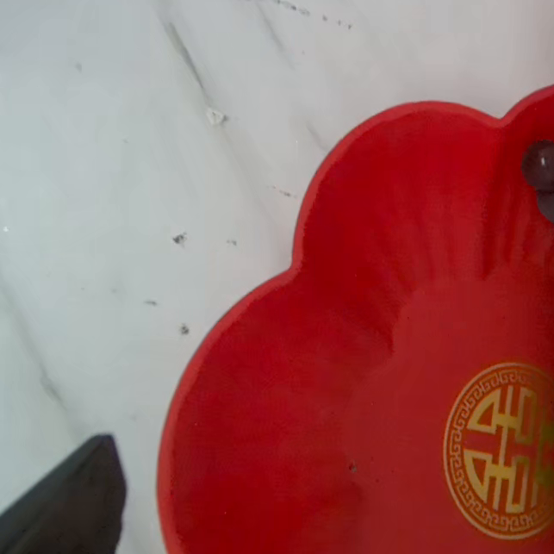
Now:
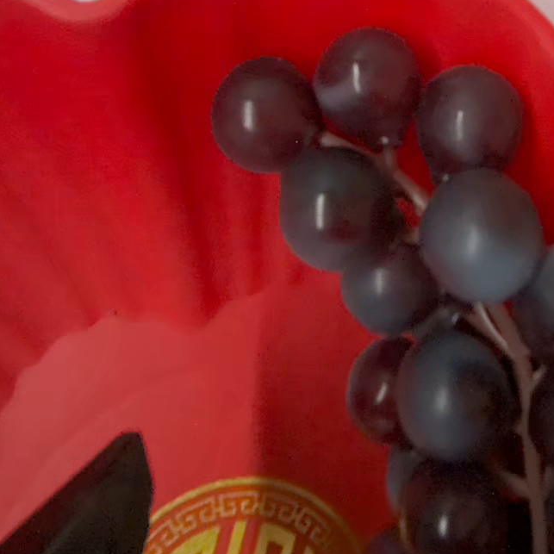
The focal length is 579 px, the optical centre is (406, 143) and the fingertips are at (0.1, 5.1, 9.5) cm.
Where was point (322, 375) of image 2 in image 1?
[536, 306]
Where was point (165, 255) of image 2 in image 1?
[473, 242]
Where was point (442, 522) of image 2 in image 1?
out of view
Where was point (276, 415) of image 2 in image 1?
[517, 328]
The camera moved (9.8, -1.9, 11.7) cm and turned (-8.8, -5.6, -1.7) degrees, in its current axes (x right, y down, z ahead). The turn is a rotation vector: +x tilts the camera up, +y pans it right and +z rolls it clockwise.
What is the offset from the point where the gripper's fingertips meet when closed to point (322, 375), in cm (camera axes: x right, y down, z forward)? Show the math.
In image 1: (536, 306)
Lens distortion: small
With the camera's turn undone = (536, 306) rotated by (8.8, 5.6, 1.7) degrees = (588, 221)
Disparity in x = 588 - 322 = 266 px
Pixels from centre = 588 - 406 = 182 px
Depth = (focal length * move right - pixels from centre * move ahead) / disparity = (579 * 9.8 - 182 * 11.7) / 266 = (5674.2 - 2129.4) / 266 = 3544.8 / 266 = 13.3 cm
Right of the camera ≈ -1.9 cm
Down from the camera ≈ 5.0 cm
Offset = (right, down, depth) - fingertips = (-1.9, 5.0, 13.3) - (0.1, 5.1, 9.5) = (-2.0, -0.1, 3.8) cm
Would closing now pinch that exact spot? no
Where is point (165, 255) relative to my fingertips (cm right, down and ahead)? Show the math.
In image 1: (473, 242)
Lens distortion: small
With the camera's turn undone = (473, 242) rotated by (8.8, 5.6, 1.7) degrees = (528, 156)
Disparity in x = 528 - 165 = 363 px
Pixels from centre = 528 - 406 = 122 px
Depth = (focal length * move right - pixels from centre * move ahead) / disparity = (579 * 9.8 - 122 * 11.7) / 363 = (5674.2 - 1427.4) / 363 = 4246.8 / 363 = 11.7 cm
Right of the camera ≈ -4.9 cm
Down from the camera ≈ 2.1 cm
Offset = (right, down, depth) - fingertips = (-4.9, 2.1, 11.7) - (0.1, 5.1, 9.5) = (-5.0, -3.0, 2.2) cm
Would closing now pinch that exact spot? no
